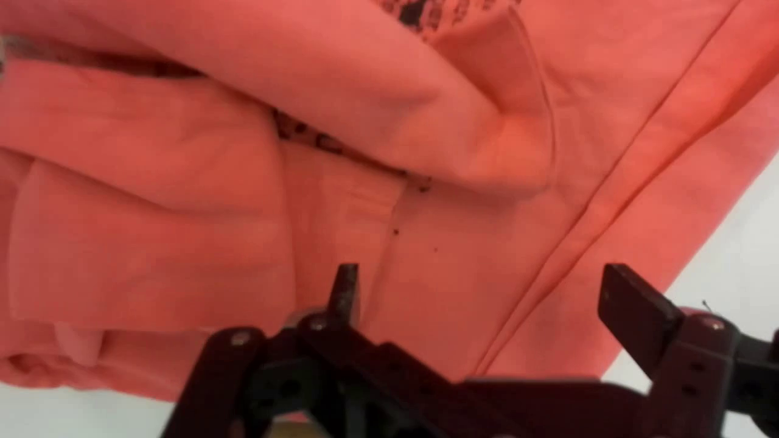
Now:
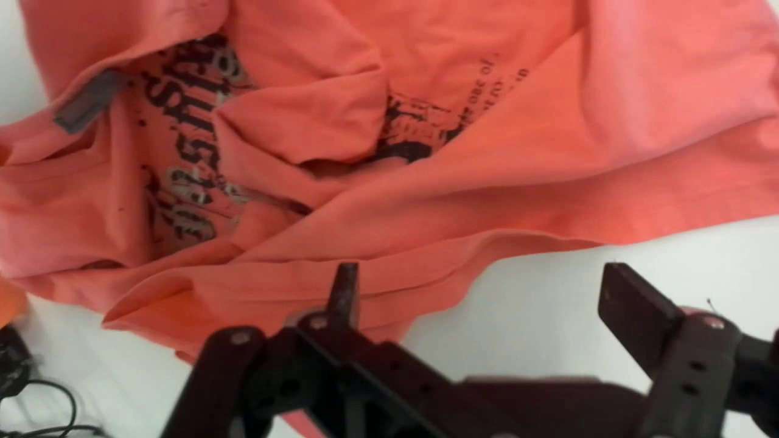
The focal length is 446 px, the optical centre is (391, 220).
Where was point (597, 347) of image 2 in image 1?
hidden
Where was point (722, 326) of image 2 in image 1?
on the gripper
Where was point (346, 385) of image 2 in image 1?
on the gripper
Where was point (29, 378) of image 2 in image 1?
out of view
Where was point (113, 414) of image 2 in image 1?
out of view
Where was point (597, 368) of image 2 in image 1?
hidden
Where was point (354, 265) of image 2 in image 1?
on the gripper
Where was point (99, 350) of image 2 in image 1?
out of view
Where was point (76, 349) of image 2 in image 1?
out of view
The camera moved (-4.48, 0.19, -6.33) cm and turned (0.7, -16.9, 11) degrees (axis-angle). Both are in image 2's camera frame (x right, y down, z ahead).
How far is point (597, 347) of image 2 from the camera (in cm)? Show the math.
Same point in image 1: hidden, so can't triangulate
Depth by eye: about 27.6 cm
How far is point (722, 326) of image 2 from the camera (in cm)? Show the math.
Same point in image 1: it moves with the camera, so can't triangulate
Depth by eye: about 11.3 cm
